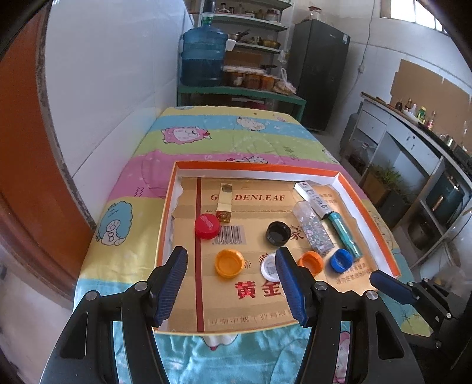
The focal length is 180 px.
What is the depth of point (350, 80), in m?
1.54
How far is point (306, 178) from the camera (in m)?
0.31
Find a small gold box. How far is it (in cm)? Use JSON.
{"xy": [223, 209], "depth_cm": 21.6}
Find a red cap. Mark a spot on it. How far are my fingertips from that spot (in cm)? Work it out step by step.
Where the fingertips would meet: pixel (232, 250), depth ≈ 13.1 cm
Red cap: pixel (207, 223), depth ≈ 20.6 cm
Forward = object depth - fingertip depth = 20.6 - 13.1 = 7.5 cm
Right of the fingertips ≈ -2.9 cm
Down from the fingertips ≈ -1.1 cm
Straight-line distance = sqrt(forward^2 + right^2 + down^2) = sqrt(7.5^2 + (-2.9)^2 + (-1.1)^2) = 8.1 cm
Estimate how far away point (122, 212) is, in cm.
22.1
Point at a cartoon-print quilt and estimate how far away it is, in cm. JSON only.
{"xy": [221, 133], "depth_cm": 42.8}
